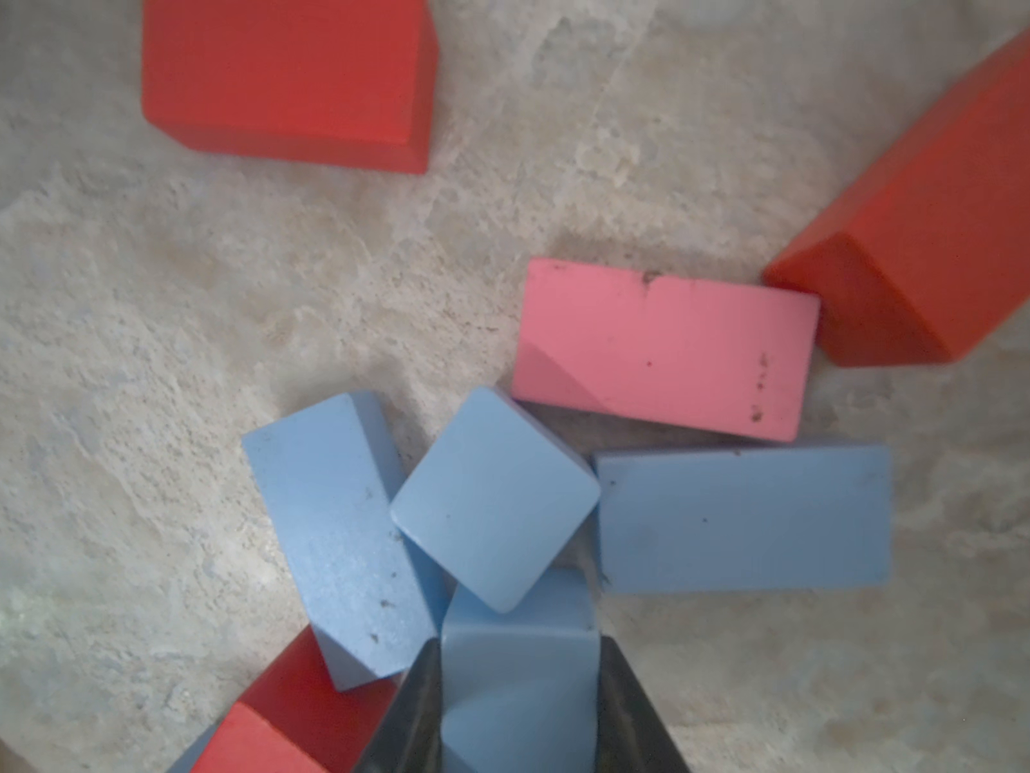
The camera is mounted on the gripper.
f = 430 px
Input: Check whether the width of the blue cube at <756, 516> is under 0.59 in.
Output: No
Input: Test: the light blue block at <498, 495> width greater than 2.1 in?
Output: No
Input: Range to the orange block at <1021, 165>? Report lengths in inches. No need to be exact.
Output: 3 in or so.
